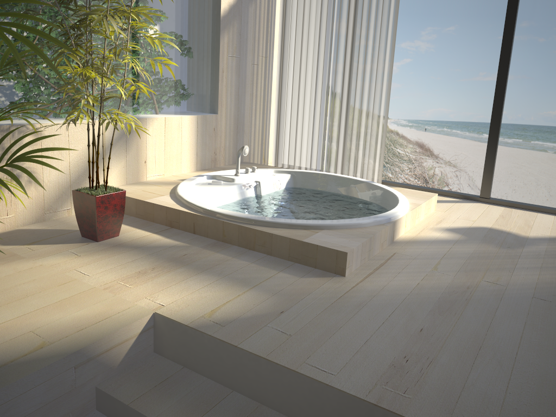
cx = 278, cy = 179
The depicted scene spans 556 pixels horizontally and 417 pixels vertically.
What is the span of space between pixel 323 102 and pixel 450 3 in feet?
33.6

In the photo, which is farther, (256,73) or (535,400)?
(256,73)

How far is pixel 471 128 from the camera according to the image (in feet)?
44.0

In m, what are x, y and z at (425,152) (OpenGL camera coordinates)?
(4.26, 0.77, -13.82)

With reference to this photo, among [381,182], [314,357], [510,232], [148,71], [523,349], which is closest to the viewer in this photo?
[314,357]

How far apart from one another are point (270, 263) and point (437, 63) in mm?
12292

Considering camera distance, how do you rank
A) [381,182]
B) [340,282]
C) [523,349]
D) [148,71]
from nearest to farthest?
[523,349] → [340,282] → [148,71] → [381,182]

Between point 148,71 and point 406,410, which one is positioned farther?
point 148,71

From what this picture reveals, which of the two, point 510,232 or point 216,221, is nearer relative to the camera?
point 216,221

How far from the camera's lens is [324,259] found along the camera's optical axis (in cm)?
236

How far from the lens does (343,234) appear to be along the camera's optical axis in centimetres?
255

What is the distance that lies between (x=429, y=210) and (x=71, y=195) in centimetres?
247

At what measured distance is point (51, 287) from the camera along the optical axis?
204cm

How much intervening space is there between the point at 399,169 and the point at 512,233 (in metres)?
11.1

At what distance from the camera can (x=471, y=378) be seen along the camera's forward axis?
156cm

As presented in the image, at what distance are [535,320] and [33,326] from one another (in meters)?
1.96

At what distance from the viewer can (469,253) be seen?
2.74 m

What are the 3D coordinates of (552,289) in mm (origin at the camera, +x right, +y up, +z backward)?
(1318, -526, -2308)

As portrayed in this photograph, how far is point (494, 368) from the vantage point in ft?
5.33

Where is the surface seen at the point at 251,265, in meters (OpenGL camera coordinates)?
(-0.13, -0.43, -2.40)

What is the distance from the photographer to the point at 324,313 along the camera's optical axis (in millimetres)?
1947

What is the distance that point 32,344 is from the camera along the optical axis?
63.6 inches

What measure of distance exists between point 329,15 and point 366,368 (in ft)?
11.6
